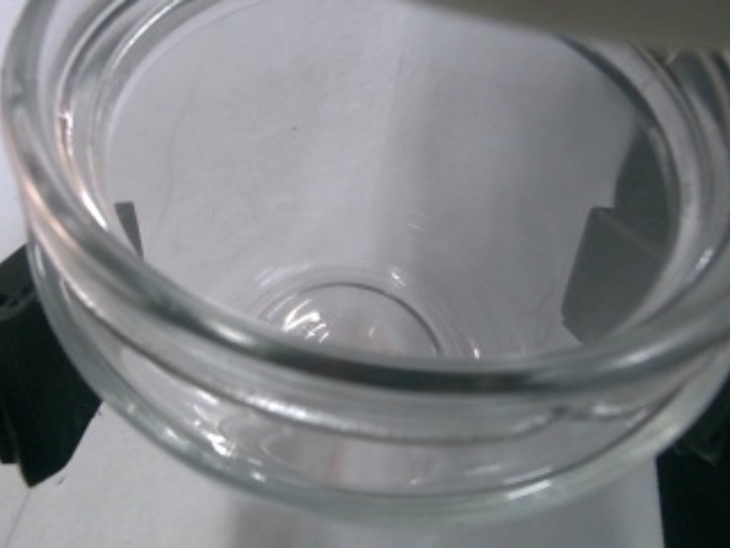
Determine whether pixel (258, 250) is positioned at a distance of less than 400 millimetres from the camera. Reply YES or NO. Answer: YES.
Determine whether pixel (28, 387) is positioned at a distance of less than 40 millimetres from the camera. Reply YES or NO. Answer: NO.
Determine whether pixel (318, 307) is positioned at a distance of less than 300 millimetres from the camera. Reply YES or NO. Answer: YES.
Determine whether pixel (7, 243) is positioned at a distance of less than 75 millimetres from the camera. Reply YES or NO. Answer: NO.
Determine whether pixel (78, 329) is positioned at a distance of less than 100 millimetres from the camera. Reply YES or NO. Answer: YES.
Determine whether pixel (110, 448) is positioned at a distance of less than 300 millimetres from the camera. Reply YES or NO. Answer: YES.
